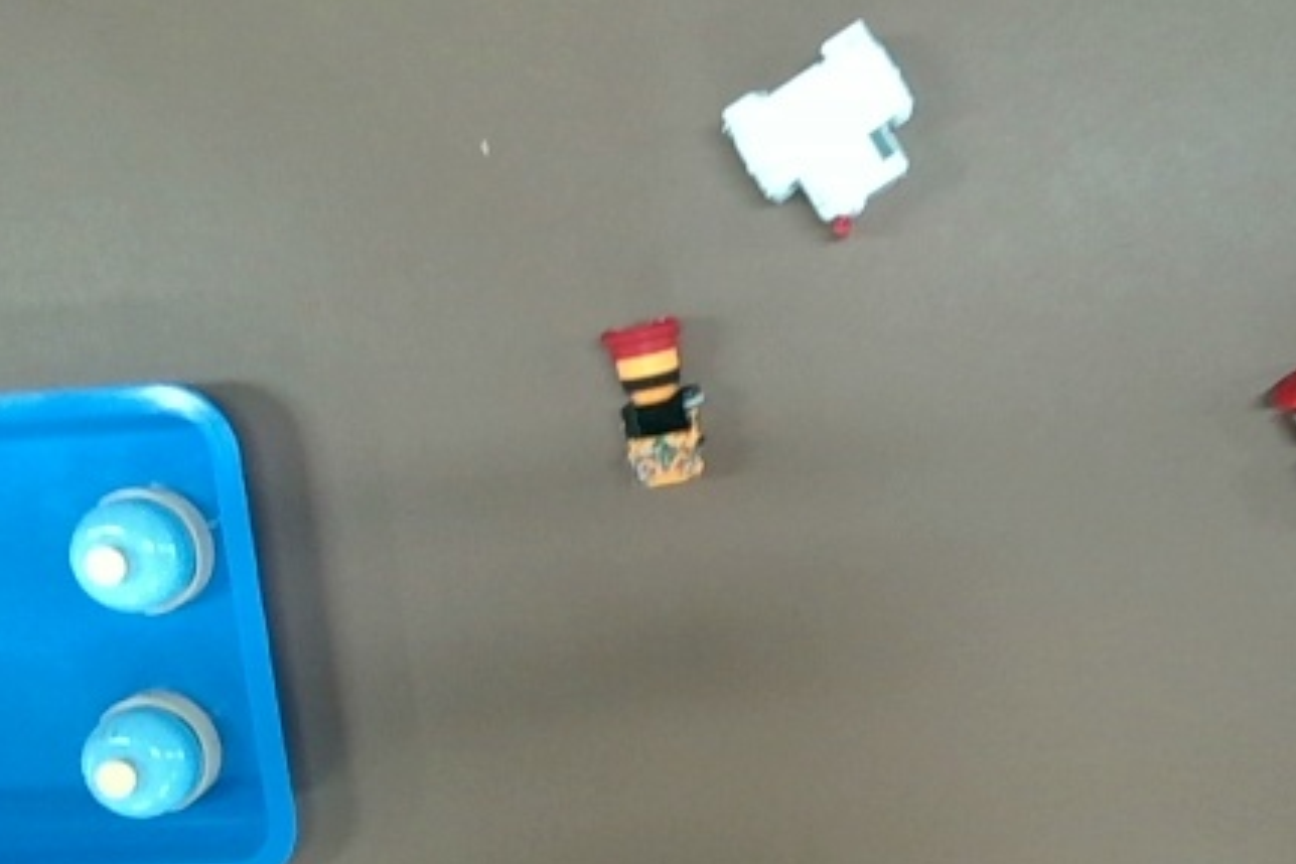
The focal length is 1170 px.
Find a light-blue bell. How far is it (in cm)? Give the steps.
Location: (143, 548)
Edges: (141, 490), (141, 611)
Span in pixels = 611 − 490 = 121 px
Physical span ≈ 6.0 cm
Distance from the camera = focal length × physical span ÷ span in pixels = 1170 × 6.0 ÷ 121 = 58.0 cm
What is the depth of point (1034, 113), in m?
0.54
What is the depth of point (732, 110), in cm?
51.9
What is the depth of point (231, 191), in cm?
57.2
